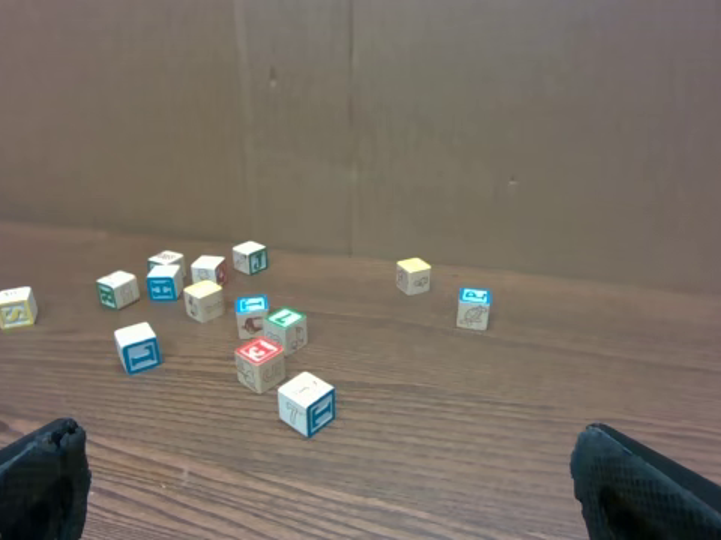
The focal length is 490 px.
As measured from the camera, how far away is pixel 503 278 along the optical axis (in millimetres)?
597

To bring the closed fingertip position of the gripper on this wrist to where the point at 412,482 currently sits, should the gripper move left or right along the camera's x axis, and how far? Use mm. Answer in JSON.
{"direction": "right", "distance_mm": 37}

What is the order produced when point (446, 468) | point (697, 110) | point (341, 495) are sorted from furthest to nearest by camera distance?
point (697, 110) → point (446, 468) → point (341, 495)

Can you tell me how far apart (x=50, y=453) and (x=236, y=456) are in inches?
10.93

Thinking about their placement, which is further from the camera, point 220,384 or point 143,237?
point 143,237

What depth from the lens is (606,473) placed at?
0.087 metres

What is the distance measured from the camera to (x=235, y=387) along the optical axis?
1.323ft

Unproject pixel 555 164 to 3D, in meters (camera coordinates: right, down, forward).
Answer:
(0.217, -0.119, 0.553)

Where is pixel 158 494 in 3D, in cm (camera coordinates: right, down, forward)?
(-13.0, 14.4, 30.6)

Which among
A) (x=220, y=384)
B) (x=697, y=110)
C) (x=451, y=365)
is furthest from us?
(x=697, y=110)

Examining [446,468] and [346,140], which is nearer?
[446,468]

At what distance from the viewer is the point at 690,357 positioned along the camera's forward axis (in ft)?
1.467

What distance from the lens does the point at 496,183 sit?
0.577 meters

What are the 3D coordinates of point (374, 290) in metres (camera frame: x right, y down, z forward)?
(0.016, 0.023, 0.566)

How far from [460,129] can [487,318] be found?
0.737ft

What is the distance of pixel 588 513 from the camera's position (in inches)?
3.67

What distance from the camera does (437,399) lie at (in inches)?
15.48

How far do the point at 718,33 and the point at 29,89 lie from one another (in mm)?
873

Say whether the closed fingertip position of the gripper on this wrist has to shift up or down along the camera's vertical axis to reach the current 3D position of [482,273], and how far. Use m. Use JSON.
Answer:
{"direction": "up", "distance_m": 0.030}

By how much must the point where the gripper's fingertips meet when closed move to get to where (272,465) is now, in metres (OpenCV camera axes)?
(-0.056, 0.099, 0.234)

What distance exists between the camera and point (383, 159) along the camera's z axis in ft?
1.964

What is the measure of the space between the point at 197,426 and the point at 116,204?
1.677 feet

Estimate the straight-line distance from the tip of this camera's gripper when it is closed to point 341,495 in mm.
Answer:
239

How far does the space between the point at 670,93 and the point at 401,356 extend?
0.380m

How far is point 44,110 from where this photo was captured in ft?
2.340

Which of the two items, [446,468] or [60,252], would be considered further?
[60,252]

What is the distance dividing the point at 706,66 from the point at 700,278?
0.747 ft
